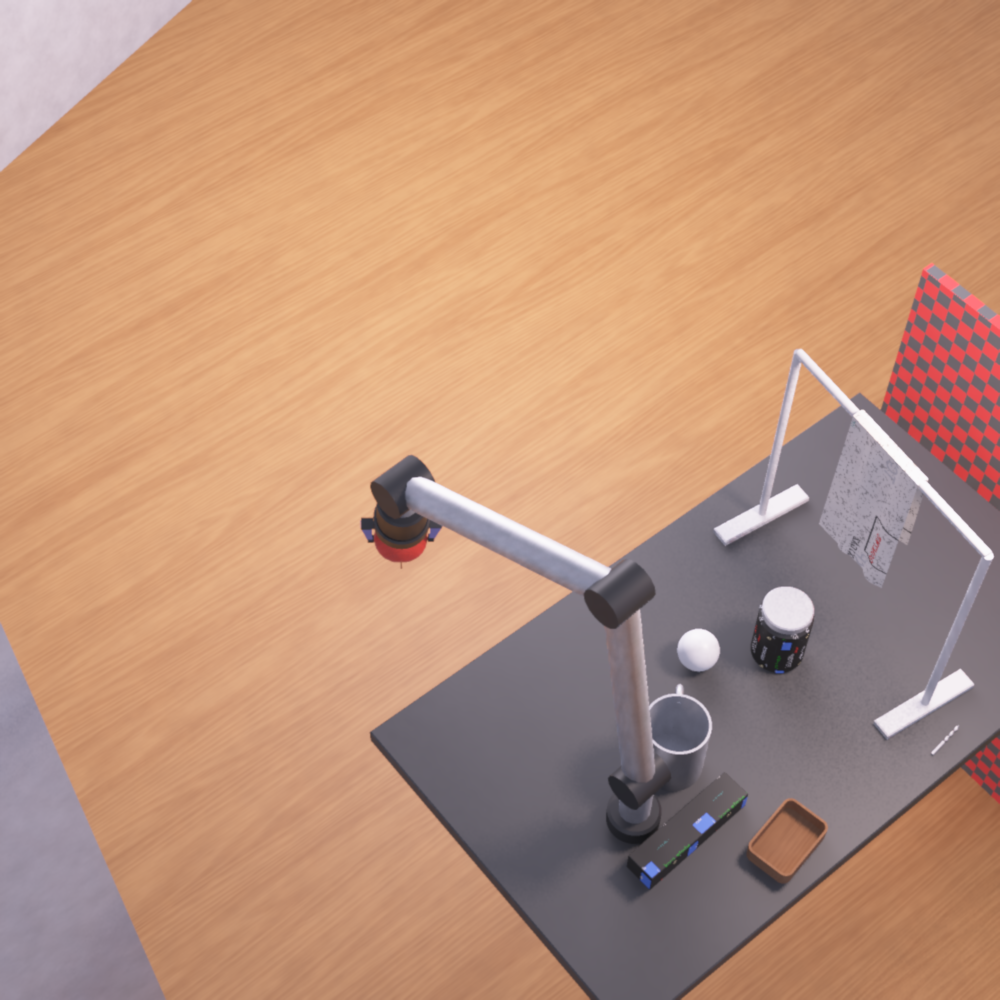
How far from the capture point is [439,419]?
3.88m

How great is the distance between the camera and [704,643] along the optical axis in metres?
2.49

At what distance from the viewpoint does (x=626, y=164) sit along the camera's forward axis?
171.03 inches

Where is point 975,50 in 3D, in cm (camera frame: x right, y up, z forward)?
(125.7, 118.8, 460.0)

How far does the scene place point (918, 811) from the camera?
3.34 metres

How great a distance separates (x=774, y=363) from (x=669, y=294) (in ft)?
1.02

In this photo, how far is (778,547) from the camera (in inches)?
104.46

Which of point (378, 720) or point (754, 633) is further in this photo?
point (378, 720)

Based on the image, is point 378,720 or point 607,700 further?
point 378,720

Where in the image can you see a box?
[686,830]

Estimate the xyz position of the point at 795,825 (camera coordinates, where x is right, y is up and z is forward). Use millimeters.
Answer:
(405, -446, 2386)

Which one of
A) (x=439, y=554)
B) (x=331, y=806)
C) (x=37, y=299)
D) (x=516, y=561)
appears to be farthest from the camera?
(x=37, y=299)

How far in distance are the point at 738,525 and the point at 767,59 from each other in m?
2.28

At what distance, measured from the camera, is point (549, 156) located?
14.300 ft

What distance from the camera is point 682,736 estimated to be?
246.2cm

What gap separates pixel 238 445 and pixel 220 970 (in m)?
1.19

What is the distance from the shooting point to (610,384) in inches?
155.03

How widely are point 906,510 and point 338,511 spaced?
5.562ft

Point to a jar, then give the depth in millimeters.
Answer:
[782,630], 2432 millimeters
